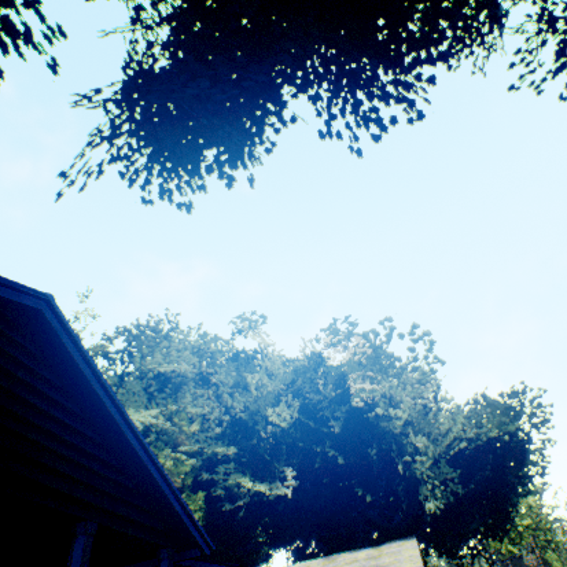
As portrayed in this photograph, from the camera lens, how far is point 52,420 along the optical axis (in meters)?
6.70

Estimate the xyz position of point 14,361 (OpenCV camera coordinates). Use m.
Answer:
(-3.52, 1.04, 6.33)

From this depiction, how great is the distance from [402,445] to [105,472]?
66.7 ft

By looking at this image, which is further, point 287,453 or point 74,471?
point 287,453

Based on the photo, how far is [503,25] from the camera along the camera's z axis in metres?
14.5

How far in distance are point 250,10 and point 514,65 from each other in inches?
325

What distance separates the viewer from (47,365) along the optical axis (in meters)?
6.90

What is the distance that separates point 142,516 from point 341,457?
62.5 ft

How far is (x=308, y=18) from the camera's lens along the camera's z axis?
42.0 feet

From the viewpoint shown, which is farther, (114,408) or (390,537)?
(390,537)

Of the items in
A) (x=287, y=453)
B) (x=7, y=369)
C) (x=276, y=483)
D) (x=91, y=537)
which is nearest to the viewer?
(x=7, y=369)

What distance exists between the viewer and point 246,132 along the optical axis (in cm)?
1305

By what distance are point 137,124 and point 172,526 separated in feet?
25.3

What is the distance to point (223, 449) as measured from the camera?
2969cm

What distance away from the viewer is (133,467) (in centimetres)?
791

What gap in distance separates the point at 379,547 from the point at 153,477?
1973 centimetres

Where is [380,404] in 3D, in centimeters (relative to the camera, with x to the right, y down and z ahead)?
(594, 718, 2562)

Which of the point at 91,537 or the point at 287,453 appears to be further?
the point at 287,453

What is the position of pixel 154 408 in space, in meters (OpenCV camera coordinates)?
(-8.00, 7.97, 29.25)

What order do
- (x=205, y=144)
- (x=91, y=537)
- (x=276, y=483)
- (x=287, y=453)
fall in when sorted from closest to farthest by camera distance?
(x=91, y=537) → (x=205, y=144) → (x=276, y=483) → (x=287, y=453)

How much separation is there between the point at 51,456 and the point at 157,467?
1924 mm

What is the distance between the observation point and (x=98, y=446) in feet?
24.6

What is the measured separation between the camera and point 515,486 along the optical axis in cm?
2478
